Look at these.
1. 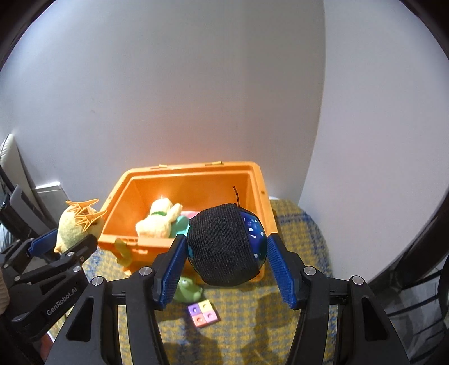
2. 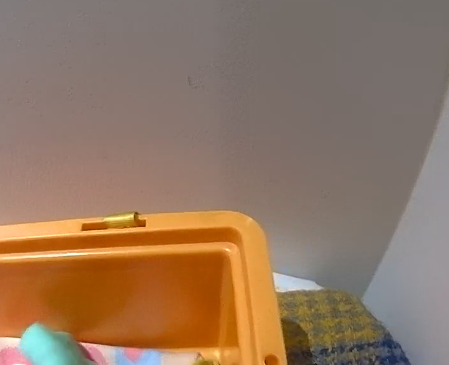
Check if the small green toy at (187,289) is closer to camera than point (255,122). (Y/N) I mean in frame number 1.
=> Y
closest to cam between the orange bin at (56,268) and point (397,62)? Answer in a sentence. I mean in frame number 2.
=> Of the orange bin at (56,268) and point (397,62), the one in front from the camera's view is the orange bin at (56,268).
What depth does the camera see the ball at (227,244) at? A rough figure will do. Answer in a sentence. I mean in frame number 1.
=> Seen from the camera, the ball at (227,244) lies at a depth of 11 cm.
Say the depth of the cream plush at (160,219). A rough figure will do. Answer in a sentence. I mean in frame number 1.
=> The camera sees the cream plush at (160,219) at a depth of 31 cm.
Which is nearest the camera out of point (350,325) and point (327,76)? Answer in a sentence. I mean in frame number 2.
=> Of point (350,325) and point (327,76), the one in front from the camera's view is point (327,76).
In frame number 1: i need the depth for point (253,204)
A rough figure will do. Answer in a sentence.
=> Seen from the camera, point (253,204) lies at a depth of 29 cm.
